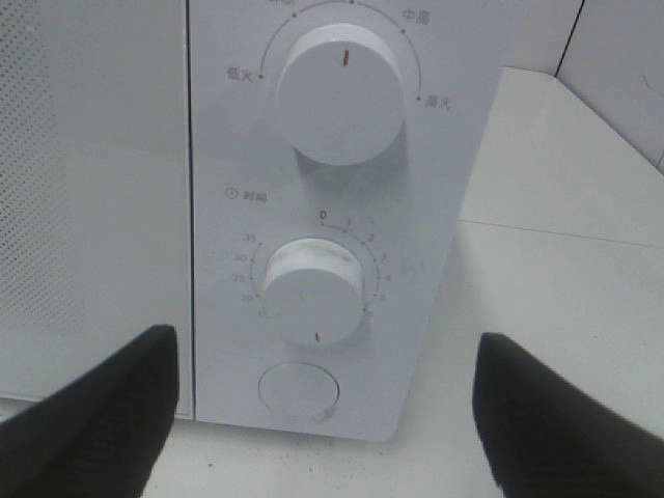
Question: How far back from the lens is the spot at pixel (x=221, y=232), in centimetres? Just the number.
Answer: 18.3

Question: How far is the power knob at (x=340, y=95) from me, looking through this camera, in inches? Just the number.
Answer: 5.6

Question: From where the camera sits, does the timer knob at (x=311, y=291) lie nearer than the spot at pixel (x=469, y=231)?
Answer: yes

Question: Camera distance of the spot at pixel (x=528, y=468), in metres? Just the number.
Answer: 0.097

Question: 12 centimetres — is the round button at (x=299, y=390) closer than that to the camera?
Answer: no

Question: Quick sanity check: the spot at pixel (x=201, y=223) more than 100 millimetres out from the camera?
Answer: yes

